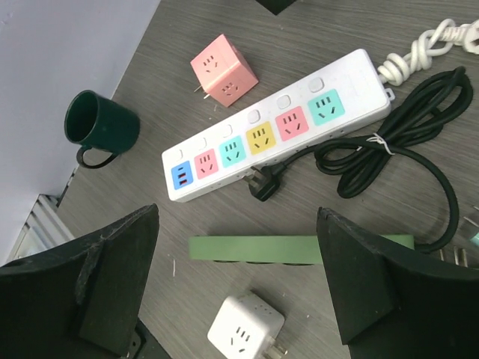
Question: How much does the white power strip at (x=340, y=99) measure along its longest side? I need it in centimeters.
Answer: 29.7 centimeters

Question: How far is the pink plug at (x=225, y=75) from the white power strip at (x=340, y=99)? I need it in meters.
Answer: 0.143 meters

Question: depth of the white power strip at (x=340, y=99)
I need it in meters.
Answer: 0.319 meters

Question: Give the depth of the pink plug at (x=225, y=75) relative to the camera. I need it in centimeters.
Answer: 36.7 centimeters

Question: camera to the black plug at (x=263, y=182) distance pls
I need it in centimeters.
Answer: 34.7 centimeters

